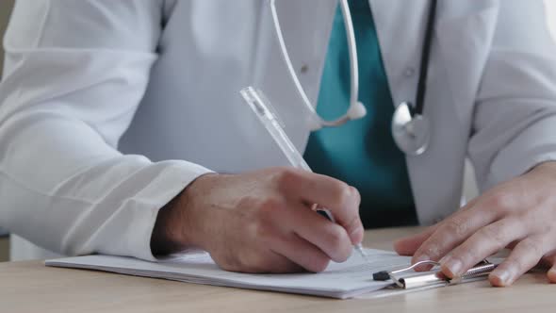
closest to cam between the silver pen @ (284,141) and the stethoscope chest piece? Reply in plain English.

In this photo, of the silver pen @ (284,141) and the stethoscope chest piece, the one closer to the camera is the silver pen.

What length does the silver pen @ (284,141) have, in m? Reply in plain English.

The true length of the silver pen @ (284,141), not its pixel size, is 0.133m.

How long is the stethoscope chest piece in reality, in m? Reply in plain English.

From one end to the other, the stethoscope chest piece is roughly 0.047m.

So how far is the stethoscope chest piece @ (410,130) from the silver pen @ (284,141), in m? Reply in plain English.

Measured point to point, the stethoscope chest piece @ (410,130) and the silver pen @ (284,141) are 0.300m apart.

